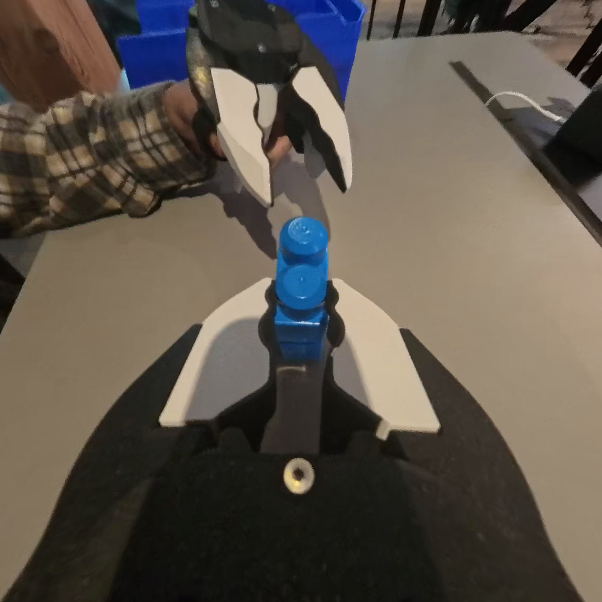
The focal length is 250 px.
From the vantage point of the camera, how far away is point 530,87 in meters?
0.402

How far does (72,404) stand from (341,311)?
0.750 ft

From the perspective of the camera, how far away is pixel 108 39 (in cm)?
150.6

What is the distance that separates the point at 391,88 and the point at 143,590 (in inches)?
22.11

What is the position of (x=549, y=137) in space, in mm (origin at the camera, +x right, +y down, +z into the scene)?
(334, -220, 340)

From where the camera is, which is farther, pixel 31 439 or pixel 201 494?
pixel 31 439

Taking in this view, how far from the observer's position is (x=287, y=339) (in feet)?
0.520

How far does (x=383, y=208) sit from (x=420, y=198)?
0.048m

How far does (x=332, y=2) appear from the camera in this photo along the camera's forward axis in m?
0.364

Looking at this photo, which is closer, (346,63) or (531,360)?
(531,360)

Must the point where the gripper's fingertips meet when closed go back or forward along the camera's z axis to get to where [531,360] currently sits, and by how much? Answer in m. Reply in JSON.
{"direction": "forward", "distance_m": 0.062}

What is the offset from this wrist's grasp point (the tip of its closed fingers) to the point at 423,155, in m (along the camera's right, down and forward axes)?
(0.159, -0.179, 0.185)

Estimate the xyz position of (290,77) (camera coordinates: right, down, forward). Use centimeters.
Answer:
(-0.8, -16.5, 18.6)

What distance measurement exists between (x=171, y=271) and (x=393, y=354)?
237 millimetres

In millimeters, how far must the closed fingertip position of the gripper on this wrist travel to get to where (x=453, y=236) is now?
210

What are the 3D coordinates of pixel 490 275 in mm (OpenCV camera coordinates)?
(183, -24, 243)

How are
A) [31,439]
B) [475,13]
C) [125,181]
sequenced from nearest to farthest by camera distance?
1. [31,439]
2. [125,181]
3. [475,13]

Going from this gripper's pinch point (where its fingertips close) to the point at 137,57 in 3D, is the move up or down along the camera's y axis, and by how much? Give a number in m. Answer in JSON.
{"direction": "up", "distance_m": 0.261}

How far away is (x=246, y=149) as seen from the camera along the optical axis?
0.152 meters

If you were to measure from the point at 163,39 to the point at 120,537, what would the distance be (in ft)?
1.355

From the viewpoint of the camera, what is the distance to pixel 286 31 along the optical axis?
0.178 meters

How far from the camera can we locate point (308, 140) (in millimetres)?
202

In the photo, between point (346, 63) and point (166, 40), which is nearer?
point (166, 40)

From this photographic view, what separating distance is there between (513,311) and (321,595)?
26.8 centimetres

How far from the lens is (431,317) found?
225 millimetres

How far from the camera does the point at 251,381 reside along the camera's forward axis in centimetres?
7.3

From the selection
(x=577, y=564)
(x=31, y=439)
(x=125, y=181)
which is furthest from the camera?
(x=125, y=181)
